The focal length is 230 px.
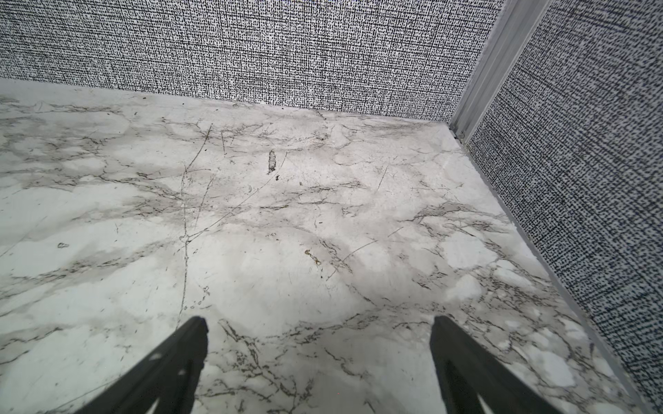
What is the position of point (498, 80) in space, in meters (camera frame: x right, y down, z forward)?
(0.290, -0.184, 0.381)

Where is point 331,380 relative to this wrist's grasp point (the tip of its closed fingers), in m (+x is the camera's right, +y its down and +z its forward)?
(0.005, 0.060, 0.058)

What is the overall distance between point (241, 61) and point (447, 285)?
0.430 meters

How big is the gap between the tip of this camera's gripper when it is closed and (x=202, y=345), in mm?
49

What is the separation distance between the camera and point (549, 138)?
0.985 feet

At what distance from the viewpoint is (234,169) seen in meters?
0.284

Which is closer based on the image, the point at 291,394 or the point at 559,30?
the point at 291,394

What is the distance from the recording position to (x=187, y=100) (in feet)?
1.261

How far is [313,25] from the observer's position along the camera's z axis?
0.367m

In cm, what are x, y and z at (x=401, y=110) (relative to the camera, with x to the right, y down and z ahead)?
(15.1, -16.2, 44.7)

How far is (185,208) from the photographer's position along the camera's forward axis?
238 mm

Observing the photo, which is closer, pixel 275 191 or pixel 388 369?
pixel 388 369

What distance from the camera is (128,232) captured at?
214mm

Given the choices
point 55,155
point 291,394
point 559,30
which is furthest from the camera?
point 559,30

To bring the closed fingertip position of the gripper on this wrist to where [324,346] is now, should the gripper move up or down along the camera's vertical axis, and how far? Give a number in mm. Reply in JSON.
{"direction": "down", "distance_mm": 46}

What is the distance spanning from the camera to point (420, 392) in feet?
0.504

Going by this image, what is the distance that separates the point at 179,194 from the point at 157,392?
0.218 m

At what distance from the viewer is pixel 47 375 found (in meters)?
0.143

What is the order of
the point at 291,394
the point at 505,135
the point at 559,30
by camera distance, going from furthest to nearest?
the point at 505,135 > the point at 559,30 > the point at 291,394

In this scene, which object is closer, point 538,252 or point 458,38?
point 538,252

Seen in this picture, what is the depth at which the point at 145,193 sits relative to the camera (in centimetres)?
24.7

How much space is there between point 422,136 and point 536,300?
25.2 centimetres

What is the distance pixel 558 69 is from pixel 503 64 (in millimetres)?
87

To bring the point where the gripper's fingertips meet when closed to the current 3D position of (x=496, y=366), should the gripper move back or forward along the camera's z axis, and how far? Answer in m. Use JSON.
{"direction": "back", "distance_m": 0.028}

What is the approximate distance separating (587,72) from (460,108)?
181mm

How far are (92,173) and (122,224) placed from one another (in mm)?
94

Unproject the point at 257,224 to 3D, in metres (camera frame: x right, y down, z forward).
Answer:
(-0.065, 0.022, 0.233)
